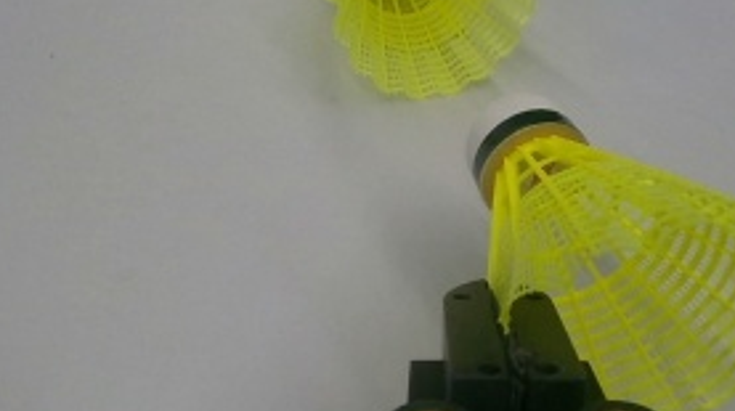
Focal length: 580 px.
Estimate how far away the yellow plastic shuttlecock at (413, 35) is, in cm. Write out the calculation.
Actual span ≈ 6.2 cm
Opposite edges: (335, 35), (518, 35)
Span in pixels = 518 - 335 = 183 px
Depth = focal length · actual span / span in pixels = 580 · 6.2 / 183 = 19.7 cm
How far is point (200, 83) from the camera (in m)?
0.190
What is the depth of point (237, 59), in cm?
19.7
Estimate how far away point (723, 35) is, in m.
0.230
